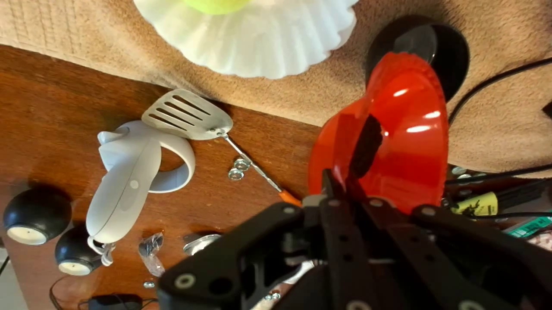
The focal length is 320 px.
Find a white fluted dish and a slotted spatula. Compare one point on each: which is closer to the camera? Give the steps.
White fluted dish: pixel (267, 40), depth ≈ 24.4 cm
Slotted spatula: pixel (181, 114), depth ≈ 30.5 cm
Compare the depths: 24.4 < 30.5
Answer: white fluted dish
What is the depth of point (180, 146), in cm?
34.5
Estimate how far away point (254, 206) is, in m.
0.463
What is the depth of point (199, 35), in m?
0.232
